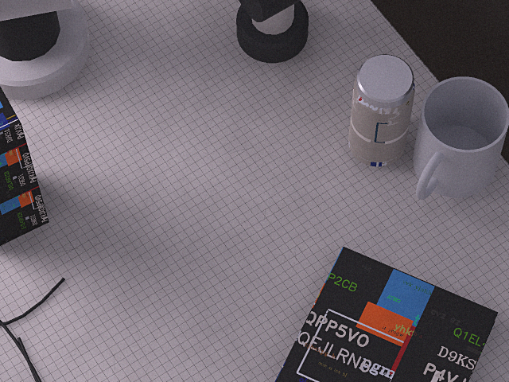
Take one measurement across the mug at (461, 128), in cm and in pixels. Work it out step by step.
Real size ≈ 12.7 cm
Opposite edges: (450, 196), (471, 77)
Size in the image = √((471 - 450)² + (196 - 77)²) = 121 px
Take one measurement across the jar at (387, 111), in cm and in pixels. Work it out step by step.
Real size ≈ 6.0 cm
Opposite edges: (352, 105), (410, 115)
Size in the image = √((410 - 352)² + (115 - 105)²) = 59 px
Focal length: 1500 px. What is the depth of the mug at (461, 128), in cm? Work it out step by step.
Depth = focal length · real size / size in the image = 1500 · 12.7 / 121 = 157.4 cm
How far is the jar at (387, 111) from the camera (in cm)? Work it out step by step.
Depth = focal length · real size / size in the image = 1500 · 6.0 / 59 = 152.5 cm
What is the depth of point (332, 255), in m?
1.53
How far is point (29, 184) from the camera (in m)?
1.47
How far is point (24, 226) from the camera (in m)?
1.53
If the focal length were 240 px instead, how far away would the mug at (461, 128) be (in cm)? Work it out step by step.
Depth = focal length · real size / size in the image = 240 · 12.7 / 121 = 25.2 cm
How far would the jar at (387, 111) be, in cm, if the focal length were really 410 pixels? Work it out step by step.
Depth = focal length · real size / size in the image = 410 · 6.0 / 59 = 41.7 cm
